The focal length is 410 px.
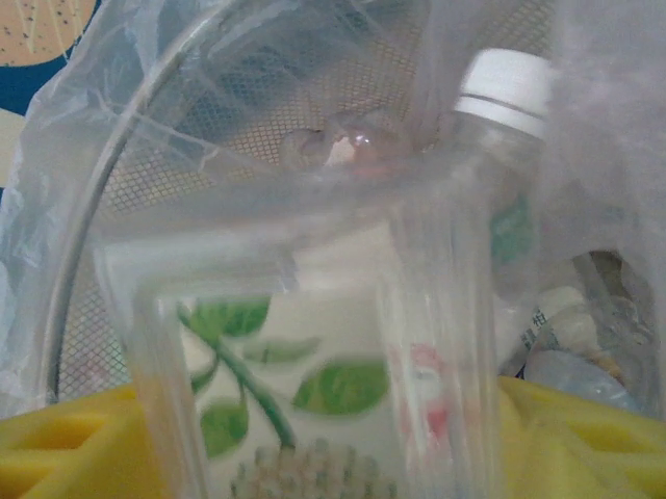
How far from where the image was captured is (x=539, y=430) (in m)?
0.069

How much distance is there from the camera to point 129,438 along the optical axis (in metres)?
0.068

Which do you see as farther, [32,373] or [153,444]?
[32,373]

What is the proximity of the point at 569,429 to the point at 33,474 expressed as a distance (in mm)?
83

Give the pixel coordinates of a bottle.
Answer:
(509, 177)

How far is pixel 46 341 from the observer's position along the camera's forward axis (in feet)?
0.599

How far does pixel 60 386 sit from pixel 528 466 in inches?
7.68

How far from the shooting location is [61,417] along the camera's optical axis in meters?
0.071

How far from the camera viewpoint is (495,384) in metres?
0.087

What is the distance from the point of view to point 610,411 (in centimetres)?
7.3

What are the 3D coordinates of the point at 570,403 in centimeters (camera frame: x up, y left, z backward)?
(-2.9, -4.5, -7.6)

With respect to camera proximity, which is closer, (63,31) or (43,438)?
(43,438)

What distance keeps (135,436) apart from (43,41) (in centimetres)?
29.5

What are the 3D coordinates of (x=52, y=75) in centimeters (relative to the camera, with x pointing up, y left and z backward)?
(12.3, 19.7, -28.6)

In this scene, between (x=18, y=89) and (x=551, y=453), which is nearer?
(x=551, y=453)

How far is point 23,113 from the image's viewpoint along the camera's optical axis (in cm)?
31.6

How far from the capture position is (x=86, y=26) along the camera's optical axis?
0.842 ft
